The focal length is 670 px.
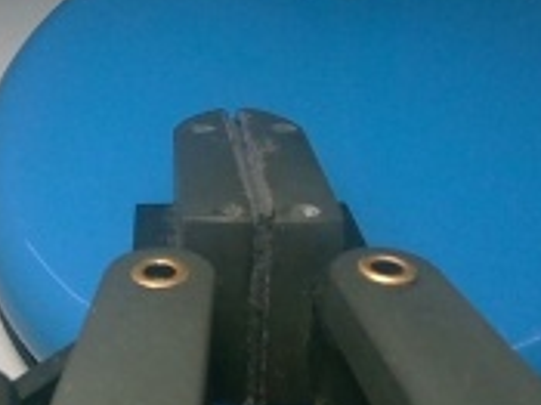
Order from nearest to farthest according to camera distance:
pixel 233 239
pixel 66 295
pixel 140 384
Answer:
pixel 140 384
pixel 233 239
pixel 66 295

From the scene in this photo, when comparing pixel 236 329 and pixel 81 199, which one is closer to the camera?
pixel 236 329

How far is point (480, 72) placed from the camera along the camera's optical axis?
0.131 m

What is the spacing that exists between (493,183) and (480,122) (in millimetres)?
13

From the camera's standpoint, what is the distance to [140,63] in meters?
0.137

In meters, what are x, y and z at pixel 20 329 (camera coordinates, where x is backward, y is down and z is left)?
(-0.114, 0.022, 0.044)

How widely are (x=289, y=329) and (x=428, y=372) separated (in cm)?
2.4

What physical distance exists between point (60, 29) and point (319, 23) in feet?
0.188

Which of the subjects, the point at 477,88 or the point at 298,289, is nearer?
the point at 298,289

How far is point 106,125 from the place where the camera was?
12.8cm

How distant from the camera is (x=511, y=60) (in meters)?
0.133

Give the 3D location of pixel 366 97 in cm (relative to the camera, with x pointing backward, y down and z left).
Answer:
(-12.9, -2.0, -1.8)

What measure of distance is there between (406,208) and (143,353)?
0.218ft

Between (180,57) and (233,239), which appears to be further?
(180,57)

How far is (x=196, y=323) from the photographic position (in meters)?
0.064

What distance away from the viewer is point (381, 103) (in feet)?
0.419

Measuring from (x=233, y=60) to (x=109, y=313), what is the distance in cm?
8.2

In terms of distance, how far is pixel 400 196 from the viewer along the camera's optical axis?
11.7cm

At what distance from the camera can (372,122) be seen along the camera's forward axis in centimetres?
12.5

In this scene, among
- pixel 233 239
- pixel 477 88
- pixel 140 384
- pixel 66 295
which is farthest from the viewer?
pixel 477 88

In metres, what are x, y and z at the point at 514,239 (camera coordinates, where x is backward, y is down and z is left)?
(-0.112, 0.006, -0.038)

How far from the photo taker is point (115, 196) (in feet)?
0.391

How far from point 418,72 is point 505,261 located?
41mm
